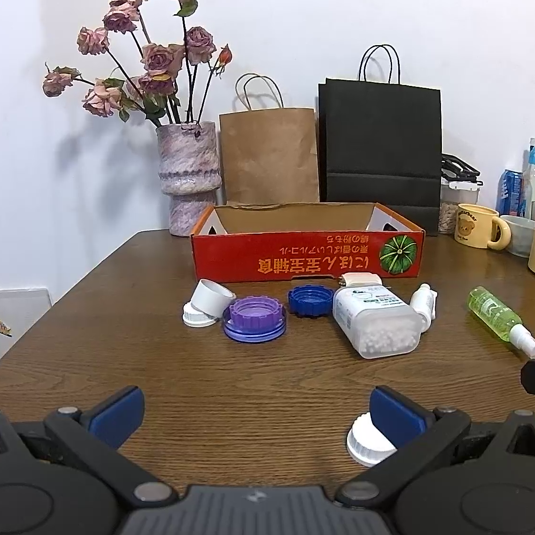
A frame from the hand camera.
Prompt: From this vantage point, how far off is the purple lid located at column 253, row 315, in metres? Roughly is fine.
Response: About 0.35 metres

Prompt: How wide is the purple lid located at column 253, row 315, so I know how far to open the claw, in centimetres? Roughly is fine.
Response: About 5 centimetres

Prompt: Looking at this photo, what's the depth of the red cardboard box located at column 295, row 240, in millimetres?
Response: About 458 millimetres

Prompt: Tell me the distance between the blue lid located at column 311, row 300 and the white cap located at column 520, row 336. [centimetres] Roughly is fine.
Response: About 24 centimetres

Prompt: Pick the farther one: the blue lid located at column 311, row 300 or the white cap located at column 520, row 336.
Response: The blue lid

